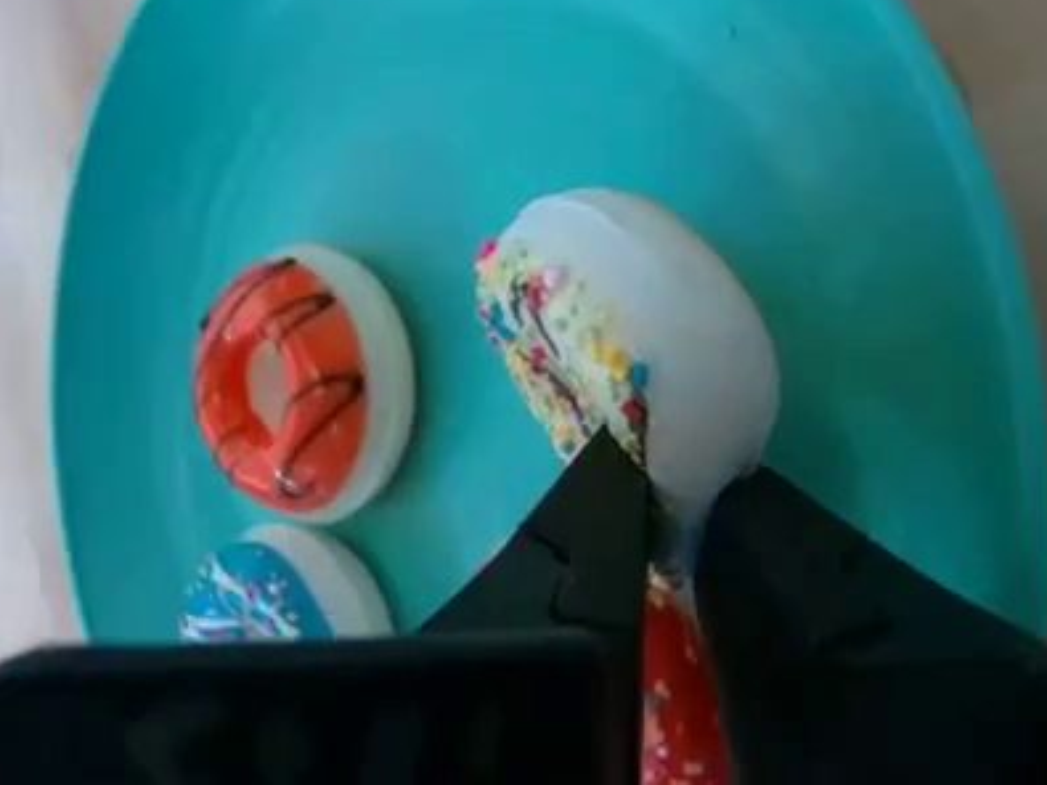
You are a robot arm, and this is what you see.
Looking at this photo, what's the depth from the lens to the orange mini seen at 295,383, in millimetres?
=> It's about 143 mm away.
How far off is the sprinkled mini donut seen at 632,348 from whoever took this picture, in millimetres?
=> The depth is 93 mm.
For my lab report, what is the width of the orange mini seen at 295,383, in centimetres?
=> Around 4.0 cm across.
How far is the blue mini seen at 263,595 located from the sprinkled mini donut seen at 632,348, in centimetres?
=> Just about 9.9 cm.
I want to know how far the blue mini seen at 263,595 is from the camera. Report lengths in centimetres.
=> The camera is 15.3 cm from the blue mini seen at 263,595.
